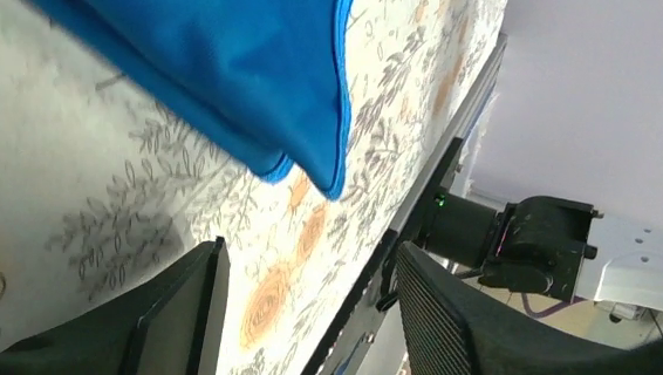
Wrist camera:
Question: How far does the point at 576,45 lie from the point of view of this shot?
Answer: about 64.7 cm

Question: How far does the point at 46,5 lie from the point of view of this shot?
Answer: about 8.2 cm

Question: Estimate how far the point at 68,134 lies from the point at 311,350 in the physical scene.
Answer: about 25.4 cm

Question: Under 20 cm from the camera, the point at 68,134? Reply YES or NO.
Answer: YES

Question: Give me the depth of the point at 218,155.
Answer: about 14.8 cm

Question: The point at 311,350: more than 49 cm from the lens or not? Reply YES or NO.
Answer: NO

